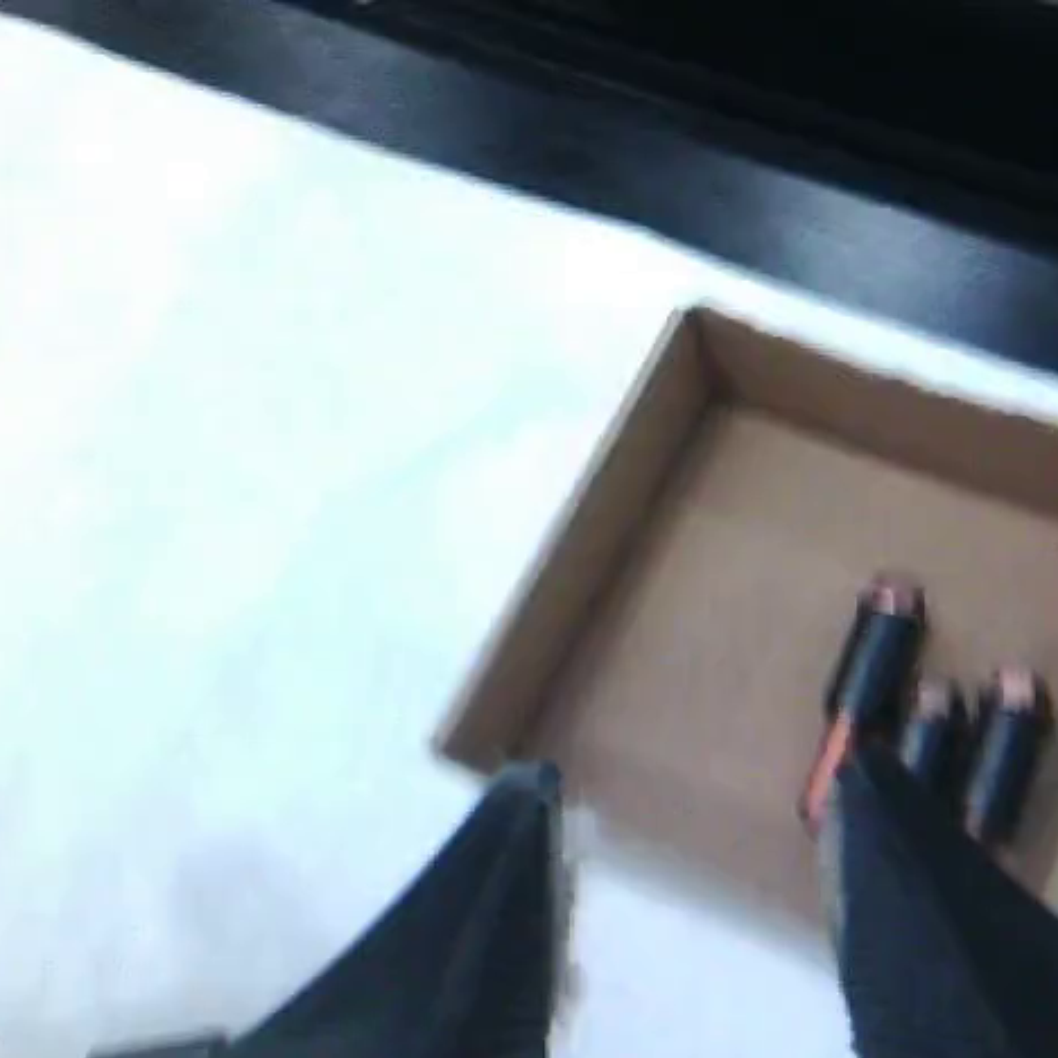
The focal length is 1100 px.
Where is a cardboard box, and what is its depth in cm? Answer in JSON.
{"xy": [767, 473], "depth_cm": 36.9}
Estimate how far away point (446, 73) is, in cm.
45.6
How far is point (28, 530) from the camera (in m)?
0.380
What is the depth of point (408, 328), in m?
0.400
